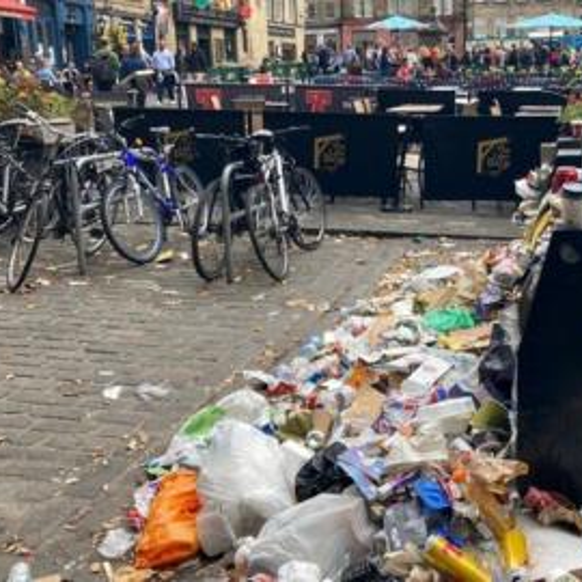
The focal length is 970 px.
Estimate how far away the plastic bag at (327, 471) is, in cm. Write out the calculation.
Endpoints: (294, 493), (353, 480)
Physical size ≈ 22.4 cm
Apparent size = √((353 - 294)² + (493 - 480)²) = 60 px
Distance = focal length × physical size / apparent size = 970 × 22.4 / 60 = 362.1 cm
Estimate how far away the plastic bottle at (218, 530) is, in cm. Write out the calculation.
Endpoints: (215, 505), (215, 557)
Physical size ≈ 19.6 cm
Apparent size = 557 - 505 = 52 px
Distance = focal length × physical size / apparent size = 970 × 19.6 / 52 = 365.6 cm
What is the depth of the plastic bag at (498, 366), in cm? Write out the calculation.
Endpoints: (501, 325), (493, 398)
Physical size ≈ 31.2 cm
Apparent size = √((501 - 493)² + (398 - 325)²) = 73 px
Distance = focal length × physical size / apparent size = 970 × 31.2 / 73 = 414.6 cm
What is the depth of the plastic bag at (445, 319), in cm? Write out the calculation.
Endpoints: (422, 324), (474, 314)
Physical size ≈ 32.0 cm
Apparent size = √((474 - 422)² + (324 - 314)²) = 53 px
Distance = focal length × physical size / apparent size = 970 × 32.0 / 53 = 585.7 cm
